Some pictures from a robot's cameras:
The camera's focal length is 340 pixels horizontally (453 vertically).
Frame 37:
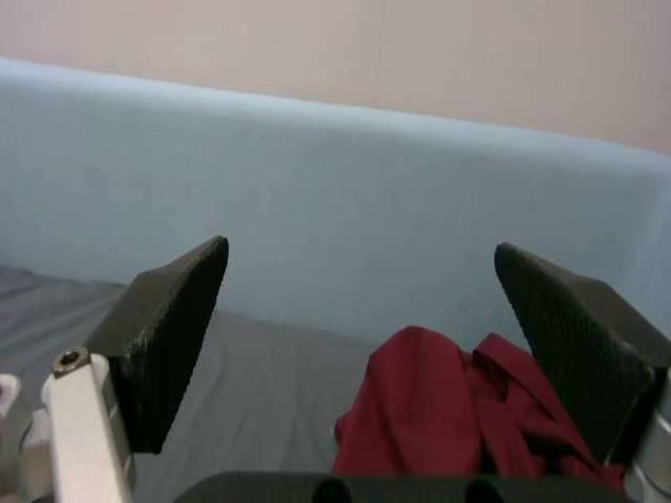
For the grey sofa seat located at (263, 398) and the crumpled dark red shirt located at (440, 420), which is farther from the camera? the grey sofa seat
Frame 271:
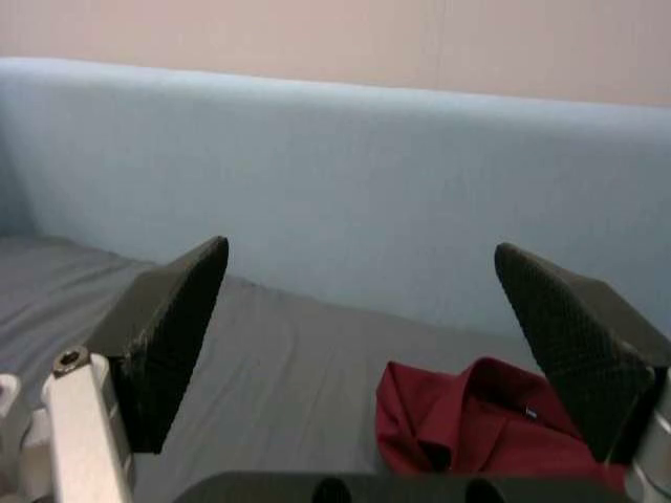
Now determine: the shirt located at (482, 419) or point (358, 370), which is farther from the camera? point (358, 370)
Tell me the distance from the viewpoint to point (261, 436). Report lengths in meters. roughly 0.411 meters
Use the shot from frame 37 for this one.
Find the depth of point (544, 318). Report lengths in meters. roughly 0.099 meters
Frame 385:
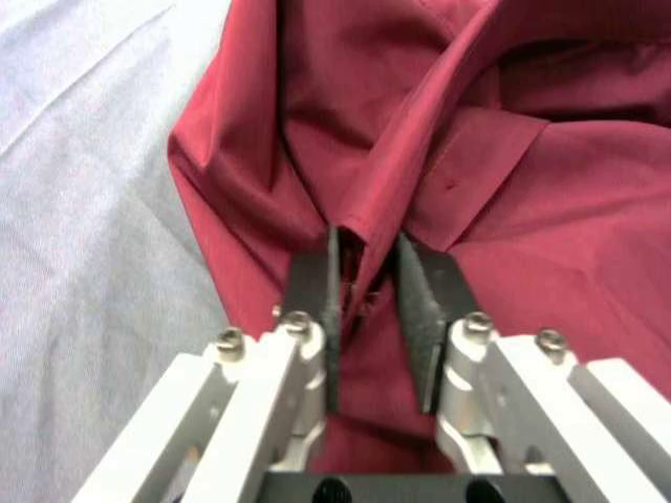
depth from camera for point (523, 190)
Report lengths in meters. roughly 0.155 meters
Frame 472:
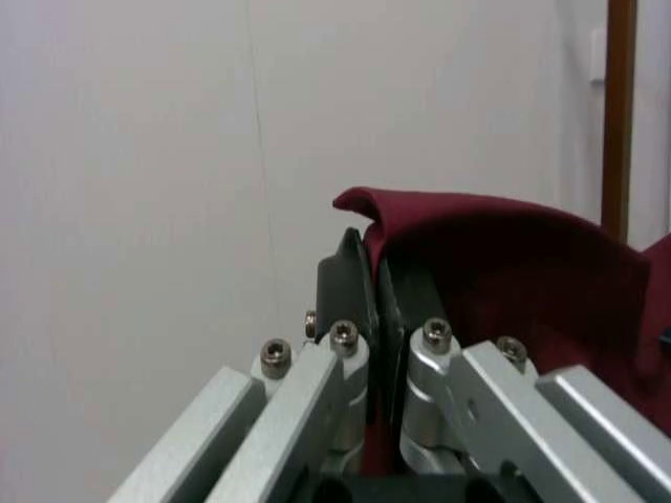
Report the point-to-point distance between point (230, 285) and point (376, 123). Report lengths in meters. roughly 0.365 meters
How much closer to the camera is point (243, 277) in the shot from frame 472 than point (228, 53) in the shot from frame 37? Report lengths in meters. 0.165 meters
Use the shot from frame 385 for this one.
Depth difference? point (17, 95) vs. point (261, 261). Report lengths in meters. roughly 0.046 meters
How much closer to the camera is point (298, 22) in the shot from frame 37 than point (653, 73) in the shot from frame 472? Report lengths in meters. 0.144 meters
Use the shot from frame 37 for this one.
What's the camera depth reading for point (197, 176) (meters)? roughly 0.679 meters
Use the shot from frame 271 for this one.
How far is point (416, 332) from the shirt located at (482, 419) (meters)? roughly 0.243 meters
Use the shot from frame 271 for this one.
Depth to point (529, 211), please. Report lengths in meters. roughly 0.624 meters
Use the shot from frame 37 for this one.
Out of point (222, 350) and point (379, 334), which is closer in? point (222, 350)
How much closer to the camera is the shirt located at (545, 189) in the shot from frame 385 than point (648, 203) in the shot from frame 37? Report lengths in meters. 0.469 meters
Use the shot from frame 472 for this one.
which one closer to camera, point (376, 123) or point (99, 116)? point (99, 116)
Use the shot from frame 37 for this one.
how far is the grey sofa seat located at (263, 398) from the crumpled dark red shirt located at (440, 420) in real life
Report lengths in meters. roughly 0.248 meters
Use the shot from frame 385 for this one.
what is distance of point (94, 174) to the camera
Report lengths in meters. roughly 0.158 meters
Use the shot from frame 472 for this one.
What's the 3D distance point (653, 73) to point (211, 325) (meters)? roughly 1.210 meters
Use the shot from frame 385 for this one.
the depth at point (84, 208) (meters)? roughly 0.148 meters
